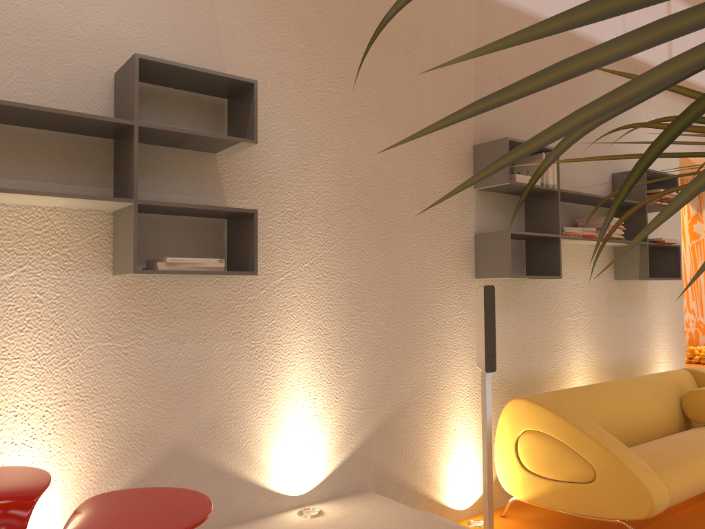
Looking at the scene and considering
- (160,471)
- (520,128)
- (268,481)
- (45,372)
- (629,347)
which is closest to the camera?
(45,372)

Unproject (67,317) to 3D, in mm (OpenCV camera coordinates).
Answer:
(-1048, 193, 2242)

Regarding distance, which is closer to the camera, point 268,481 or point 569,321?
point 268,481

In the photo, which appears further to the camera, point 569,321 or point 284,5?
point 569,321

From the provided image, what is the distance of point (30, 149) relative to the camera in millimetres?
2192

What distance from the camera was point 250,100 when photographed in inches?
97.9

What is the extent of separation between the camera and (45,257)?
2207 mm

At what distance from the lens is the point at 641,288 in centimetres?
471

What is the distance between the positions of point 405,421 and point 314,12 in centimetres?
211

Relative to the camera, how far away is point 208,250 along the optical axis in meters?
2.58

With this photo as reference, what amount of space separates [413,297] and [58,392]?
5.82 feet

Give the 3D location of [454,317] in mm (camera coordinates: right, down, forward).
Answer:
(580, 303, 3462)

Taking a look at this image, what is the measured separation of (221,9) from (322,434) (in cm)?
198

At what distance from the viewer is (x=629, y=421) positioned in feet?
12.3

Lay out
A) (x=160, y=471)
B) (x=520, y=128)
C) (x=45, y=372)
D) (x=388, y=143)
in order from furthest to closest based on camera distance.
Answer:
(x=520, y=128), (x=388, y=143), (x=160, y=471), (x=45, y=372)

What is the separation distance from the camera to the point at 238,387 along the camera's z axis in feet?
8.67

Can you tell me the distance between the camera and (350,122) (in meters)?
3.07

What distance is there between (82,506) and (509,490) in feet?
7.98

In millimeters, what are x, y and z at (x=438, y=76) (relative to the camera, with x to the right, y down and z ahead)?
(490, -1068, 3462)

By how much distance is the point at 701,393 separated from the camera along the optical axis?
13.3 feet

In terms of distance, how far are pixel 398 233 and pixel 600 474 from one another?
5.04 feet

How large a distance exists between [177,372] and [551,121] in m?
2.95

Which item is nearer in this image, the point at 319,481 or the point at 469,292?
the point at 319,481
